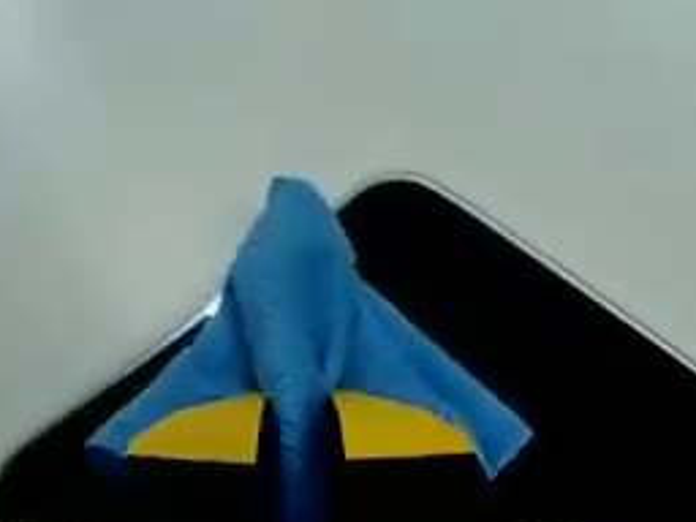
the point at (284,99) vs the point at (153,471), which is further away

The point at (284,99)

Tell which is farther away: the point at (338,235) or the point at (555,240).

The point at (555,240)

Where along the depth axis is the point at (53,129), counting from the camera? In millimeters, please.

Approx. 204 mm

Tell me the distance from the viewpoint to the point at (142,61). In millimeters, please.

Approx. 223 mm

